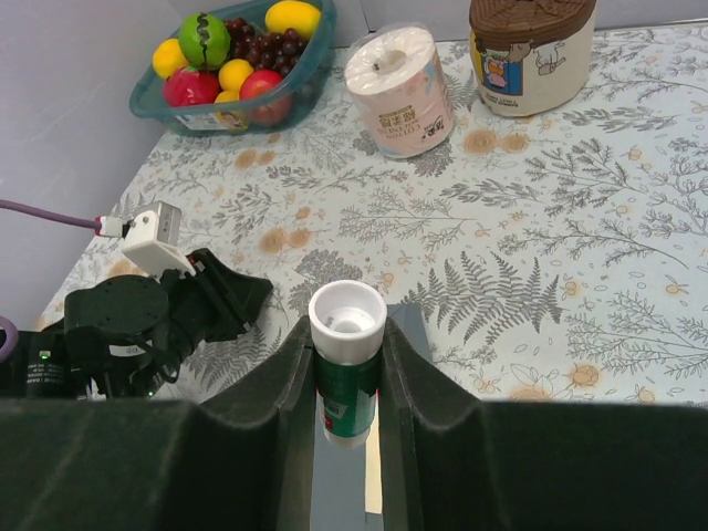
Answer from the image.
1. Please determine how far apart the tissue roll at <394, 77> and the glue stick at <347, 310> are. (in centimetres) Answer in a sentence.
The Euclidean distance from the tissue roll at <394, 77> to the glue stick at <347, 310> measures 41 centimeters.
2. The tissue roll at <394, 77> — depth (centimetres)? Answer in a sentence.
In camera coordinates, the tissue roll at <394, 77> has a depth of 46 centimeters.
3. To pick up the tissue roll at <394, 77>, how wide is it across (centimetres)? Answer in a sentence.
The tissue roll at <394, 77> is roughly 10 centimeters across.
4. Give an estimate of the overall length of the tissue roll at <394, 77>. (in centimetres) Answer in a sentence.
The maximum extent of the tissue roll at <394, 77> is roughly 14 centimeters.
